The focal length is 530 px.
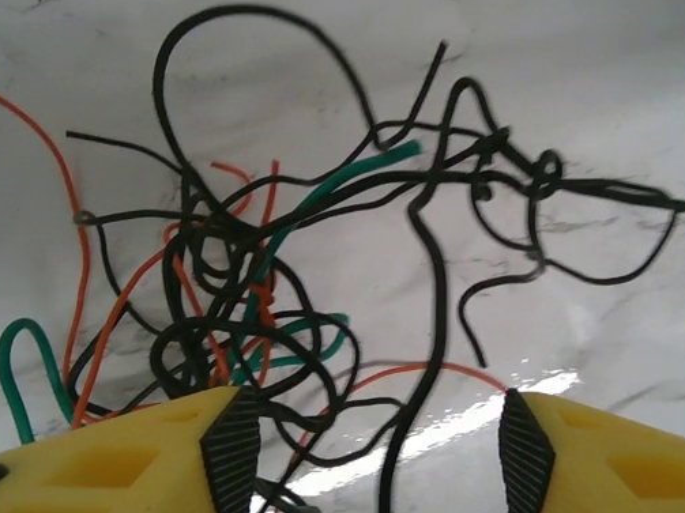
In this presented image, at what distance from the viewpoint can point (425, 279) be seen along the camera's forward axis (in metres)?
0.192

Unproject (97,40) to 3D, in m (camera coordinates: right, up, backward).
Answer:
(-0.076, 0.068, -0.169)

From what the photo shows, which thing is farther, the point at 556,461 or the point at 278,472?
the point at 278,472

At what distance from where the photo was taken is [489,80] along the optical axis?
0.625 ft

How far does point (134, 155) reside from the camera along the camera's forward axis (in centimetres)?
17.3

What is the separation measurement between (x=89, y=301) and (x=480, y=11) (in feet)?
0.547

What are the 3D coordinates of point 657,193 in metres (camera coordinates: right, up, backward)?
(0.127, 0.025, -0.205)

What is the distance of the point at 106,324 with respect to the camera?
0.173 metres

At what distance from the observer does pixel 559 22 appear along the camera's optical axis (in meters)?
0.193

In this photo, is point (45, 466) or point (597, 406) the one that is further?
point (597, 406)

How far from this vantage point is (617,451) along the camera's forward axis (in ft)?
0.224

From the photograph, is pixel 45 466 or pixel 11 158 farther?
pixel 11 158

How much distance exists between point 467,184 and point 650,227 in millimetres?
80

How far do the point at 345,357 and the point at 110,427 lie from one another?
0.382 feet

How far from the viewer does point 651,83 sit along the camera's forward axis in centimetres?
20.1

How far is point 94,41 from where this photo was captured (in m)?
0.169

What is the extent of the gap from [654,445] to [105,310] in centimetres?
15.9
